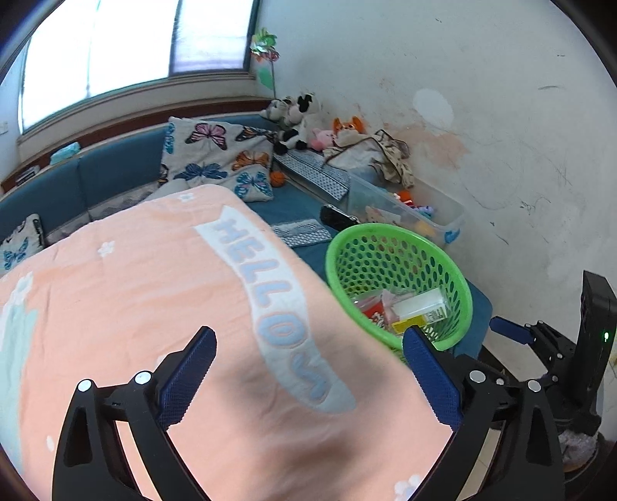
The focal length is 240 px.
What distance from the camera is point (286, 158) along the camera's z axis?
122.3cm

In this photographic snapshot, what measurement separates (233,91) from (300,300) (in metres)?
1.978

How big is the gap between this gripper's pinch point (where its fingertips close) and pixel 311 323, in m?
0.162

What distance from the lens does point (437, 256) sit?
0.427m

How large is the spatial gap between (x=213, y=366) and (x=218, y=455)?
10.0 cm

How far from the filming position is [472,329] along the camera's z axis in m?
0.678

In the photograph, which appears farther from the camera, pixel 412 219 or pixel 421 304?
pixel 412 219

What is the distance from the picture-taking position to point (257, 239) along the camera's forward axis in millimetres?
394

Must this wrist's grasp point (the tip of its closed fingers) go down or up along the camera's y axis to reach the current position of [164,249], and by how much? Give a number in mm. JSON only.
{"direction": "up", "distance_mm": 56}

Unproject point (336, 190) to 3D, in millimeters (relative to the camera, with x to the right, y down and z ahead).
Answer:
(124, -316, 1010)

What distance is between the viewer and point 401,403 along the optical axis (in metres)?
0.217

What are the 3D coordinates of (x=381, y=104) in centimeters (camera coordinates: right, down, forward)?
(34.2, -73.7, 89.3)

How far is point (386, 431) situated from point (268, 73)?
1.792 m

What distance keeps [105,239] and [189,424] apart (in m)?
0.385

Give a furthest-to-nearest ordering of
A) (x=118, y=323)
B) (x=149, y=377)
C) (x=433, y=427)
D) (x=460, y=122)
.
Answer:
1. (x=460, y=122)
2. (x=118, y=323)
3. (x=433, y=427)
4. (x=149, y=377)

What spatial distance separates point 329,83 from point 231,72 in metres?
1.030

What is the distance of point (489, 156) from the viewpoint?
2.042 feet

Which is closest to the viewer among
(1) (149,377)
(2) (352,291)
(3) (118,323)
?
(1) (149,377)

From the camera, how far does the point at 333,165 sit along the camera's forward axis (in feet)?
3.365

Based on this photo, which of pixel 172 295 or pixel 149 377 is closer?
pixel 149 377

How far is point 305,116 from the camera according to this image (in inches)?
43.83

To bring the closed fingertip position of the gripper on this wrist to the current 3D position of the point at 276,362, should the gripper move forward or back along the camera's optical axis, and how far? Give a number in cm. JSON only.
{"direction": "forward", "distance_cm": 11.3}

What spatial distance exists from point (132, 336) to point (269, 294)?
19.4cm

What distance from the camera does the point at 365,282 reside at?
1.741 ft

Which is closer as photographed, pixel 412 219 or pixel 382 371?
pixel 382 371

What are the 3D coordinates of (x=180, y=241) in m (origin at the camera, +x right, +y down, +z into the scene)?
(-0.219, -0.036, 0.365)

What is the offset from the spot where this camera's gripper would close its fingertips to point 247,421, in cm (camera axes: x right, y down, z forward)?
(-5.8, 12.0, 5.7)
